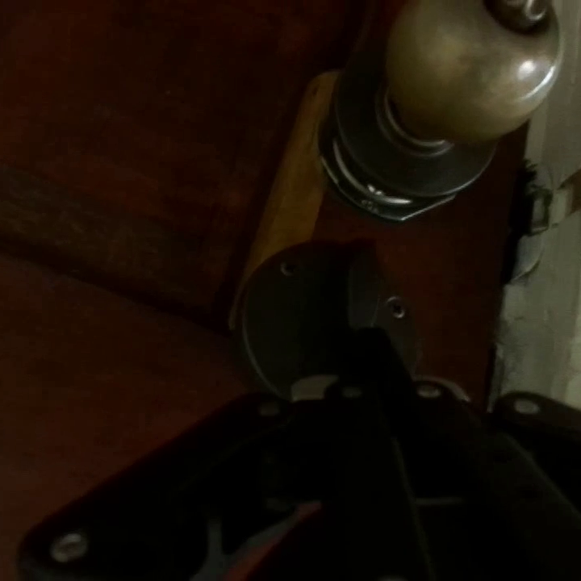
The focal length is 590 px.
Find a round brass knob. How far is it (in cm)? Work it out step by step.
Pixel: (472, 55)
Edge pixels: (386, 71), (558, 71)
Size in pixels = 558 - 386 = 172 px
Real size ~ 5.1 cm
Depth = focal length * real size / size in pixels = 590 * 5.1 / 172 = 17.5 cm
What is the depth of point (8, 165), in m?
0.212
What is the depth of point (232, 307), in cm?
20.5
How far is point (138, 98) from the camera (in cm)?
23.3
